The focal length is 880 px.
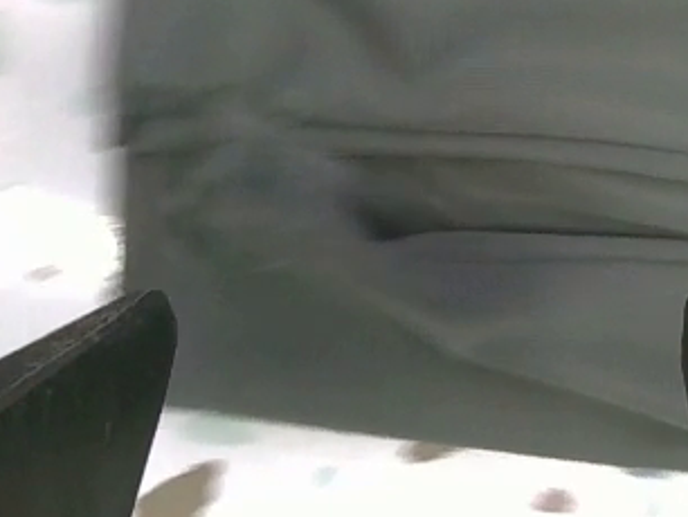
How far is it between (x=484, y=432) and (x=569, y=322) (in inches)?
1.46

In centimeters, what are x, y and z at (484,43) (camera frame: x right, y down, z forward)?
(3.5, -5.3, 21.1)

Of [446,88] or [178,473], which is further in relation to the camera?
[178,473]

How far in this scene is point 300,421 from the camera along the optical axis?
0.765ft

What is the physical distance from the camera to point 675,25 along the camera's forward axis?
0.690 ft

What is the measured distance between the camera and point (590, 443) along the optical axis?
237mm

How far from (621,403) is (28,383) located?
170 mm

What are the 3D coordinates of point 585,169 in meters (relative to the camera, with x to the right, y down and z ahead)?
(0.062, -0.023, 0.219)

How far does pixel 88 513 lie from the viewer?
125 millimetres

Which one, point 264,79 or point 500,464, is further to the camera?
point 500,464

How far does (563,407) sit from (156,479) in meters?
0.11

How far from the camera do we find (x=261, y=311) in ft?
0.74

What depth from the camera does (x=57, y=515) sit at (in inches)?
4.55

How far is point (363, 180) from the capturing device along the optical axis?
0.718ft

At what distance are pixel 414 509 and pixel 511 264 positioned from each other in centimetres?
7.1

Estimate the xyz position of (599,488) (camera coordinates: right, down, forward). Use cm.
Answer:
(7.0, 6.3, 24.0)

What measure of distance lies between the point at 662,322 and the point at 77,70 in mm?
160

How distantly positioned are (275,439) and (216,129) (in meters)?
0.08

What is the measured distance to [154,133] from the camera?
215 millimetres

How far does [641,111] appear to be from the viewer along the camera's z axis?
21.6cm
